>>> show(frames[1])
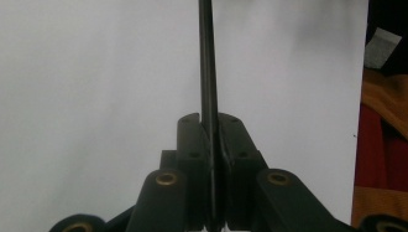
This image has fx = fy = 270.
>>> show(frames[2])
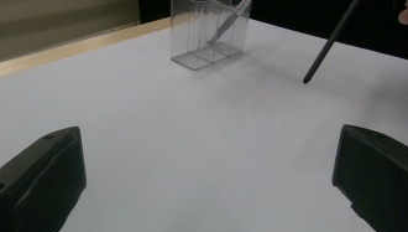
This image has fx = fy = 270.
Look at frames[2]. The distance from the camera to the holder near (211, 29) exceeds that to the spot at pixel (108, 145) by 12.8 cm.
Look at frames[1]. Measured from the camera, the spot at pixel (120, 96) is 17.8 cm away.
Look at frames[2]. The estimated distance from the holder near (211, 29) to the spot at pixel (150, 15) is 112.4 cm.
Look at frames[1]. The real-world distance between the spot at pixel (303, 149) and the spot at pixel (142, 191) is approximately 15.5 cm.
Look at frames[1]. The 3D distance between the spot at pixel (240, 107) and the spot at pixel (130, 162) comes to 9.0 cm.
